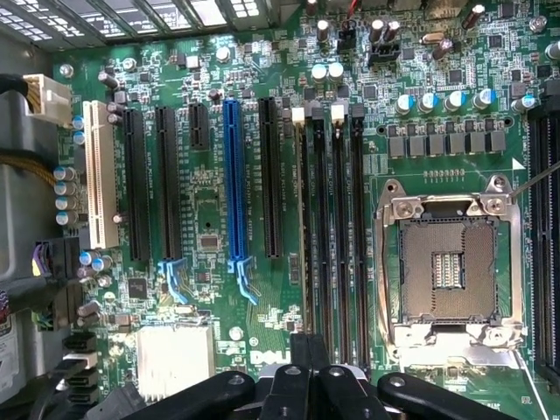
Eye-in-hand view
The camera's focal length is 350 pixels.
**Question:** i need the depth for the point at (x=22, y=229)
(in inches)
**Answer:** 7.7 inches

**Question:** Depth reading at the point at (x=17, y=195), in inches?
**Answer:** 7.7 inches

**Question:** What is the depth value of the point at (x=529, y=100), in inches?
**Answer:** 6.9 inches

**Question:** I need the actual distance from the point at (x=66, y=378) to the point at (x=529, y=100), not the on-screen one. (in inches)
**Answer:** 11.7 inches

**Question:** What's the camera's distance to the point at (x=319, y=91), in inches?
**Answer:** 7.7 inches

